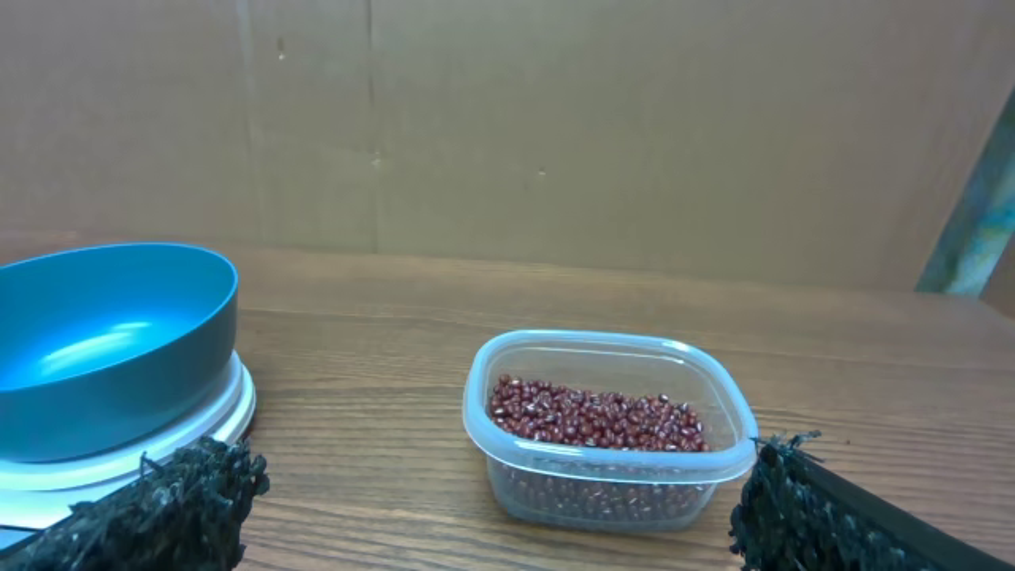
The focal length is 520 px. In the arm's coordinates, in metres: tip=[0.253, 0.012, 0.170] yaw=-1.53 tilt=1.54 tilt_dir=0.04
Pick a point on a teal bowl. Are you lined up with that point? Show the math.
Teal bowl: at (118, 311)
Spot straight below the gripper: below the picture
Offset right in the picture ≈ -0.271 m
Offset up in the picture ≈ 0.245 m
Picture right, in the arm's axes = (cos(yaw), sin(yaw)) = (cos(-1.53), sin(-1.53)) = (0.041, -0.999)
Picture up, in the arm's axes = (-sin(yaw), cos(yaw)) = (0.999, 0.041)
Move = offset right × picture right + offset up × picture up = -0.271 × (0.041, -0.999) + 0.245 × (0.999, 0.041) = (0.234, 0.281) m
New position = tip + move = (0.253, 0.012) + (0.234, 0.281) = (0.487, 0.293) m
Distance to move = √(0.234² + 0.281²) = 0.366 m
Lined up (within 0.02 m)? 0.366 ≥ 0.02, so no
